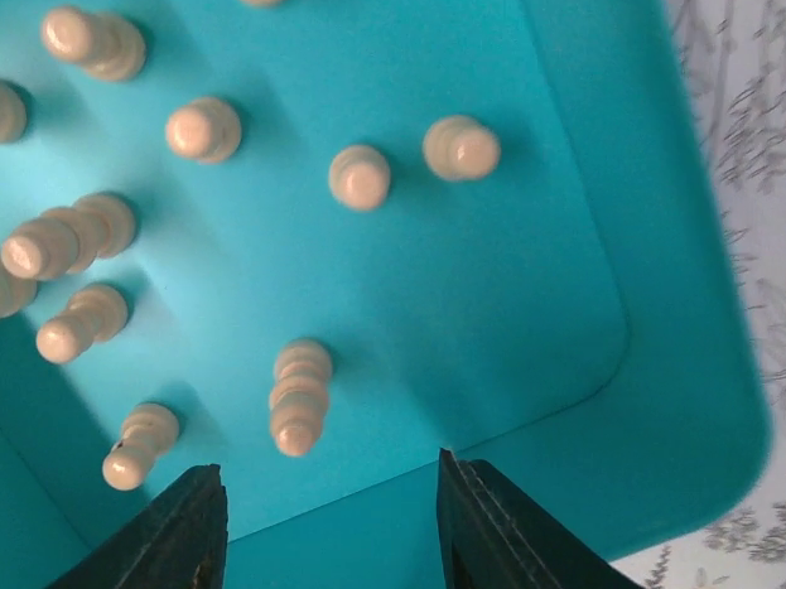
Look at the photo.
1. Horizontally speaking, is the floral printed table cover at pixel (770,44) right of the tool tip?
yes
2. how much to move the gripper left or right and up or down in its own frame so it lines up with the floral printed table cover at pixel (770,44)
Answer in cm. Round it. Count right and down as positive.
(11, -7)
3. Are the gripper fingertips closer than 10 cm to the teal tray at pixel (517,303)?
yes
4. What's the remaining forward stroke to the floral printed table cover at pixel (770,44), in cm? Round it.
8
